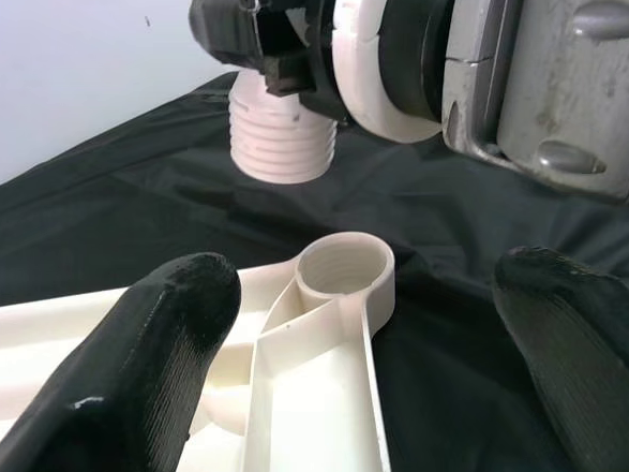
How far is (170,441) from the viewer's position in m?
0.07

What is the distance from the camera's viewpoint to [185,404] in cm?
7.3

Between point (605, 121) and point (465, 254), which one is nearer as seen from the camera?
point (605, 121)

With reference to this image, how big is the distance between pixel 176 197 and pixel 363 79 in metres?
0.29

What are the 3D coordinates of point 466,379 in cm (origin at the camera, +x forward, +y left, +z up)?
(18.8, -6.9, -6.5)

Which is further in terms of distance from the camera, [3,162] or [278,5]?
[3,162]

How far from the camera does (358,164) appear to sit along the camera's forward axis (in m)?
0.36

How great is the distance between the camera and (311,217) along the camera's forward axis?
1.029 feet

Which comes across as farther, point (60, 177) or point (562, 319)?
point (60, 177)

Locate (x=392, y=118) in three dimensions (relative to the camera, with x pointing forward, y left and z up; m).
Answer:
(0.115, -0.021, 0.032)

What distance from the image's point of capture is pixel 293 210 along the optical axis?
1.062ft

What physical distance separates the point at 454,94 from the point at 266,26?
0.05m

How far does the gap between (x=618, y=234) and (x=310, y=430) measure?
220mm

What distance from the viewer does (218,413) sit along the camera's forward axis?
18.7 cm

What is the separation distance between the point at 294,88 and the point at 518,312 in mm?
85

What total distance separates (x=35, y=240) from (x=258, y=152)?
0.901 ft

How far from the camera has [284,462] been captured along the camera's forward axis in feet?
0.55

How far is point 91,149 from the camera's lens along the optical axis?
46.9 centimetres

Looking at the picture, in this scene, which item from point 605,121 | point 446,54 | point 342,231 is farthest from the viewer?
point 342,231

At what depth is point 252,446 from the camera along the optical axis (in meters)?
0.17

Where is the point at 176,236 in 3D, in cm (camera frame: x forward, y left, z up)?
(31.7, 10.2, -0.1)

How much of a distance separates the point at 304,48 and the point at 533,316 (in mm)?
87

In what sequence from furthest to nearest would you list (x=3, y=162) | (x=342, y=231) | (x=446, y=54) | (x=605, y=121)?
(x=3, y=162)
(x=342, y=231)
(x=446, y=54)
(x=605, y=121)
